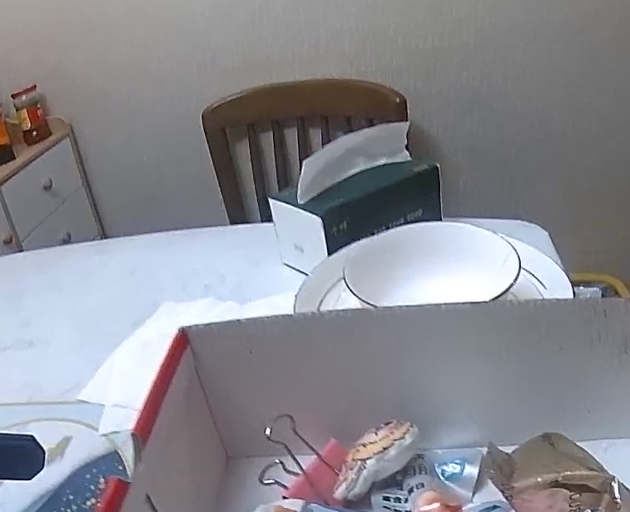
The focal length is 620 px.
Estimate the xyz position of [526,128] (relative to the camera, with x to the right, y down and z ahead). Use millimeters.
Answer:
(425, -279, 1225)

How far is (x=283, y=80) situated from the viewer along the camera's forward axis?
1284mm

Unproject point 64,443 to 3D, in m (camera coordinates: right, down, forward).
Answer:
(-0.203, 0.136, 0.449)

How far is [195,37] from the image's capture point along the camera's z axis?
49.89 inches

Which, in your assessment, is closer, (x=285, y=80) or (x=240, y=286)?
(x=240, y=286)

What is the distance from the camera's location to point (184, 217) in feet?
4.901

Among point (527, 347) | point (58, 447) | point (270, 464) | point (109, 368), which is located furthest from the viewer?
point (109, 368)

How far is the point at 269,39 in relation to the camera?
4.082ft

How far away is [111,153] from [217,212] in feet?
0.996

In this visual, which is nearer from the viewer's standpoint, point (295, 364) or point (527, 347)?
point (527, 347)

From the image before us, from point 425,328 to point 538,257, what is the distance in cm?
17.9

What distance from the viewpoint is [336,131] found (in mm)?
1292

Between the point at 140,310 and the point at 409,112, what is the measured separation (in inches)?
32.72

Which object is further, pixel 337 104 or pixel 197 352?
pixel 337 104

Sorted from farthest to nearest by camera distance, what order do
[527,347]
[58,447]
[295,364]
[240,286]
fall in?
[240,286] → [58,447] → [295,364] → [527,347]

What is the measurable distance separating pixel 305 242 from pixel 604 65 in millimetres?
882

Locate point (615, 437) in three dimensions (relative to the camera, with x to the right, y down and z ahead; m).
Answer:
(0.188, 0.109, 0.344)

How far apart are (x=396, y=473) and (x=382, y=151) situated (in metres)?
0.354

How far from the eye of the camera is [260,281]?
605 millimetres

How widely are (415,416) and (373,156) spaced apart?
31.0 cm

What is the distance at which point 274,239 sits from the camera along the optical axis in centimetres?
68.0

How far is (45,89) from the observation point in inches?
54.26

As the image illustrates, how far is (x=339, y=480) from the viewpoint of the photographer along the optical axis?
0.340 metres
